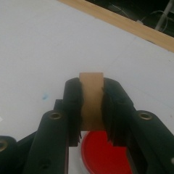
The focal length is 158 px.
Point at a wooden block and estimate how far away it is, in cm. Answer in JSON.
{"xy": [91, 99], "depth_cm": 9.5}
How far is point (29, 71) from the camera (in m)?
0.290
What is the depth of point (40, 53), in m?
0.319
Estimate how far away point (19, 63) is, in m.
0.300
